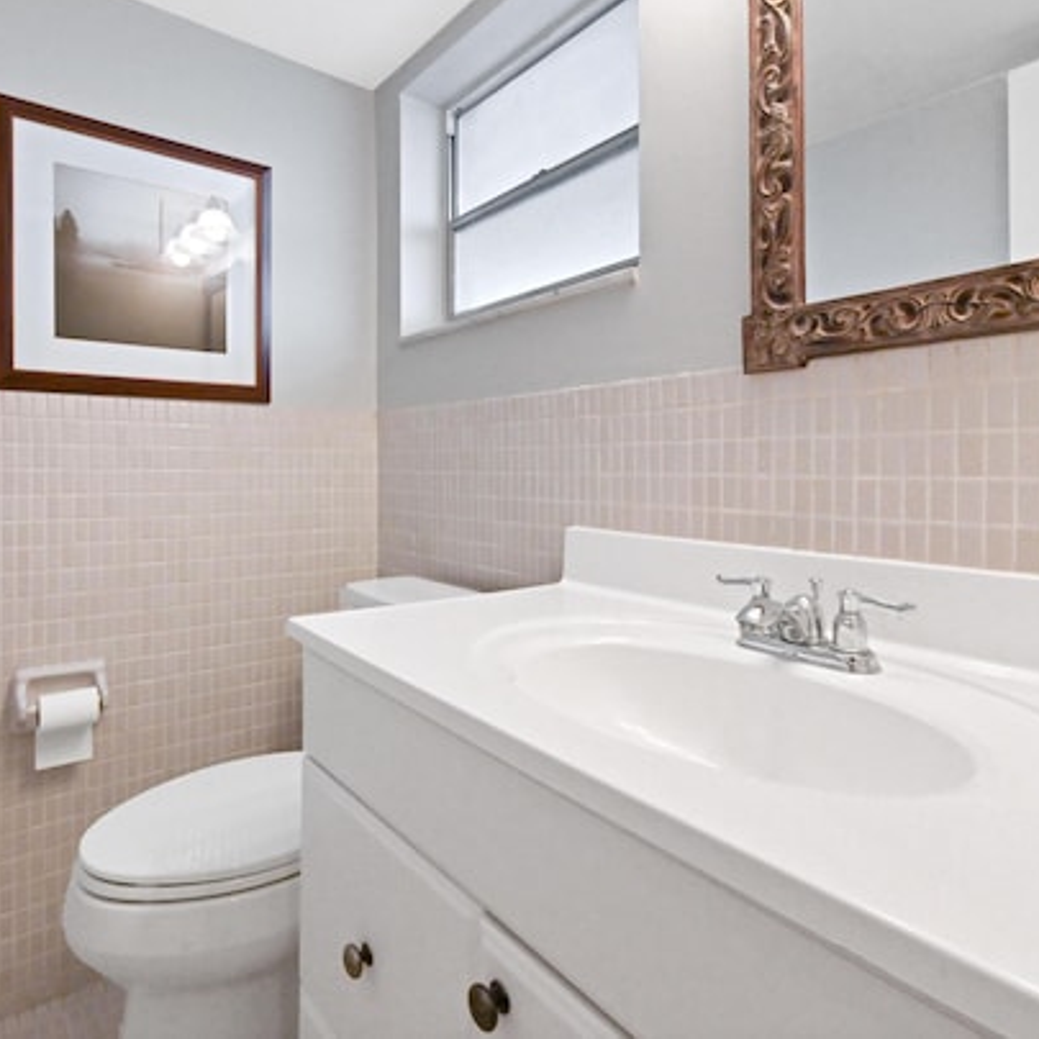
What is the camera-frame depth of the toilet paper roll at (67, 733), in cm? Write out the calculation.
Opposite edges: (67, 689), (67, 766)
Actual size parallel to the image plane ≈ 15.7 cm
Apparent size = 766 − 689 = 77 px
Focal length ≈ 670 px
Depth = focal length × actual size ÷ apparent size = 670 × 15.7 ÷ 77 = 136.6 cm
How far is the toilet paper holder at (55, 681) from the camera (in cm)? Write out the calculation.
Opposite edges: (6, 701), (108, 689)
Actual size parallel to the image plane ≈ 21.0 cm
Apparent size = √((108 − 6)² + (701 − 689)²) = 103 px
Depth = focal length × actual size ÷ apparent size = 670 × 21.0 ÷ 103 = 136.6 cm
